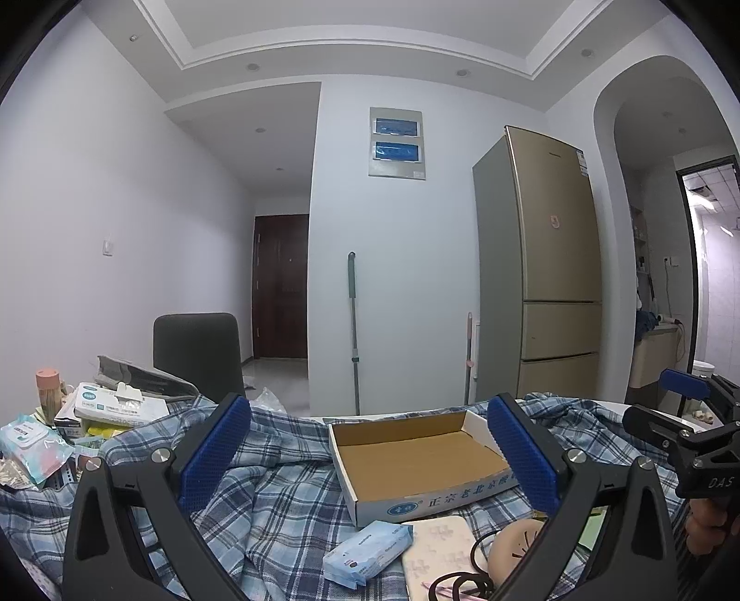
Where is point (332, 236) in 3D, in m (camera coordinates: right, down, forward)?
(-0.201, -0.405, 1.470)

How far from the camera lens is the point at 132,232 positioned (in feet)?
4.46

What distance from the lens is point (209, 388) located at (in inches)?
37.10

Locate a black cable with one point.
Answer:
[457,585]

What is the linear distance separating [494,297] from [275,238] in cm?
349.8

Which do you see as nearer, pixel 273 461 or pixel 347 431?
pixel 273 461

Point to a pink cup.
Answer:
(49, 383)

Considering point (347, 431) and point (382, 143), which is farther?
point (382, 143)

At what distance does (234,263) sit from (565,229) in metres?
3.50

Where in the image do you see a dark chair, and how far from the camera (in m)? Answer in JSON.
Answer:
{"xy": [199, 350], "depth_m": 0.909}

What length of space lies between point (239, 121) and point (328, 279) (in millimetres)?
1724

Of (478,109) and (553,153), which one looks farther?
(478,109)

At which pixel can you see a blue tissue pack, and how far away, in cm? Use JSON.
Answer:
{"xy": [367, 553], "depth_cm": 16.5}

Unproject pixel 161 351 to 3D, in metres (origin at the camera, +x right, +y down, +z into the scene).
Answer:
(-0.759, 0.143, 0.823)

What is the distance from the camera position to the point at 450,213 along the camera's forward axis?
1503 millimetres

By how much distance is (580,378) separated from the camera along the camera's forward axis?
3.527 feet

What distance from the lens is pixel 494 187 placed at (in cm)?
123.6

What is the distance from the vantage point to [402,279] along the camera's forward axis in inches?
59.10

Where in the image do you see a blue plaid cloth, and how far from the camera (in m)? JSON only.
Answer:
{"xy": [272, 498], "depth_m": 0.259}

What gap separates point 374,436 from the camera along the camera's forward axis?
0.41 meters

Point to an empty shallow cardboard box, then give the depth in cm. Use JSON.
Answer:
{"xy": [416, 456], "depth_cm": 37.6}

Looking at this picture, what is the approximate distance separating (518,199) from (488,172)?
353 mm

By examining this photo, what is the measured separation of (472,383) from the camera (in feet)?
5.10
